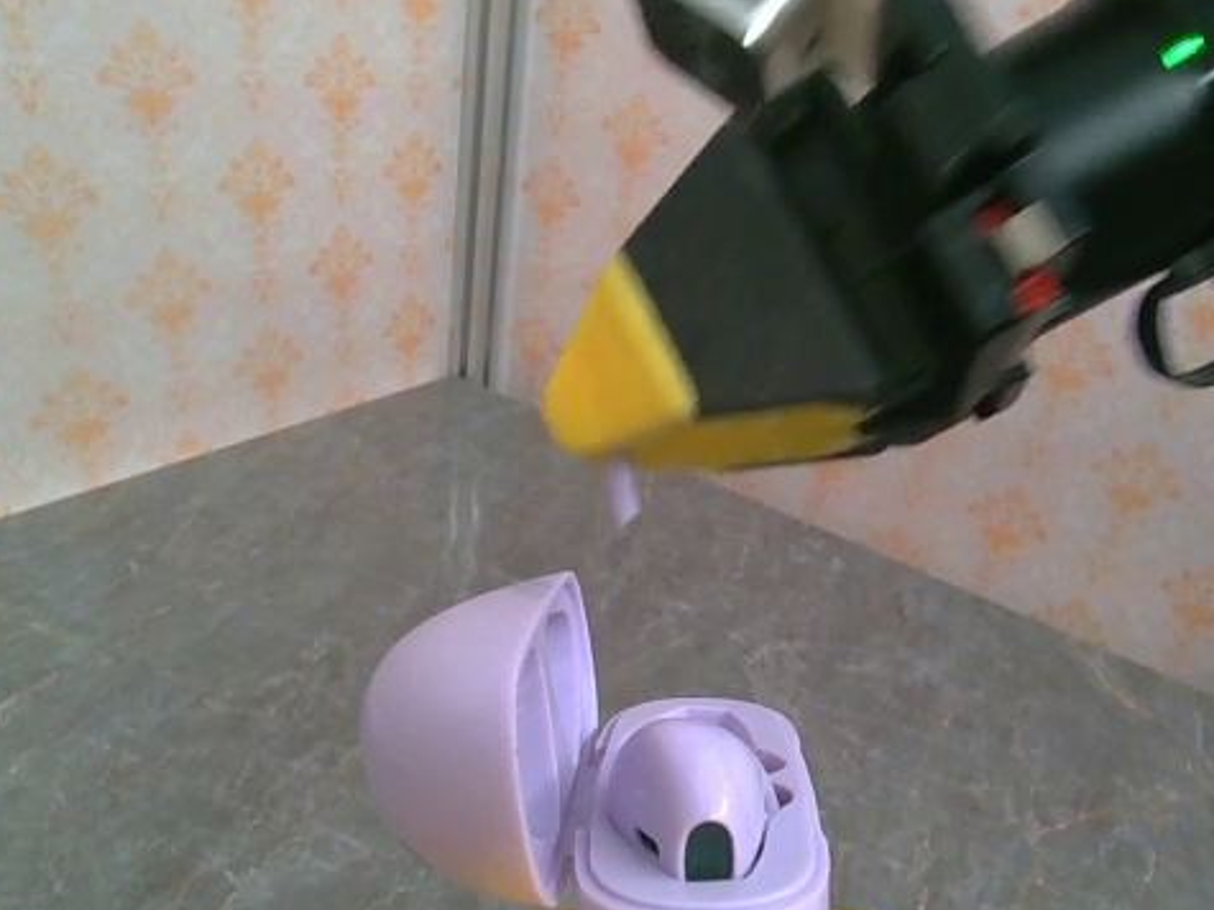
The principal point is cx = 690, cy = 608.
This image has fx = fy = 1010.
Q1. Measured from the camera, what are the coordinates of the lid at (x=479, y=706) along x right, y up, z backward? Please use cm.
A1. -1.7, -0.8, -8.3

